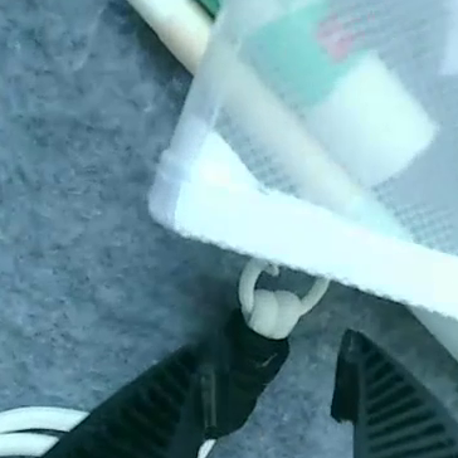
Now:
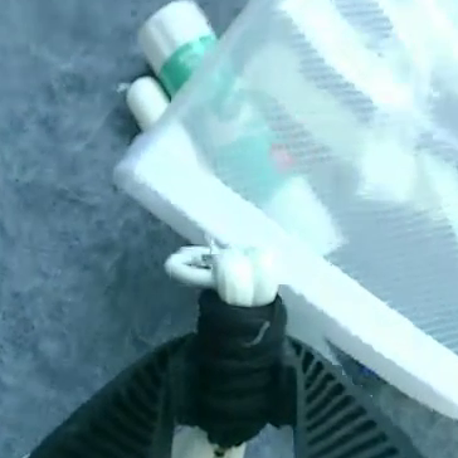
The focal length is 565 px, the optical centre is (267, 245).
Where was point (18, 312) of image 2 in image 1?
[66, 264]
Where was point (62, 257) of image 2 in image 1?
[95, 196]
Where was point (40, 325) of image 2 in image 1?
[94, 274]
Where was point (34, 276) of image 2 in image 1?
[72, 222]
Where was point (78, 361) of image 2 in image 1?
[142, 303]
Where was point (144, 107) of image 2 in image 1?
out of view
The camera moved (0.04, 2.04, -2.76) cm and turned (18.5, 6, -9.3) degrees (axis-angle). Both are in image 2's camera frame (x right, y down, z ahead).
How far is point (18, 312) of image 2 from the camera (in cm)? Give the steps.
In image 1: (66, 264)
Lens distortion: small
Without the rotation = (66, 264) rotated by (-18.5, -6, 9.3) degrees = (-34, 417)
Parallax in y = 417 - 312 = 105 px
Pixels from centre = 417 - 245 = 172 px
Depth = (focal length · move down - pixels from centre · move ahead) / parallax = (565 · 2.04 - 172 · (-2.76)) / 105 = (1152.6 - (-474.72)) / 105 = 1627.32 / 105 = 15.5 cm
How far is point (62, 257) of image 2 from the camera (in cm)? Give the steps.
In image 1: (95, 196)
Lens distortion: small
Without the rotation = (95, 196) rotated by (-18.5, -6, 9.3) degrees = (20, 348)
Parallax in y = 348 - 257 = 91 px
Pixels from centre = 348 - 245 = 103 px
Depth = (focal length · move down - pixels from centre · move ahead) / parallax = (565 · 2.04 - 103 · (-2.76)) / 91 = (1152.6 - (-284.28)) / 91 = 1436.88 / 91 = 15.8 cm
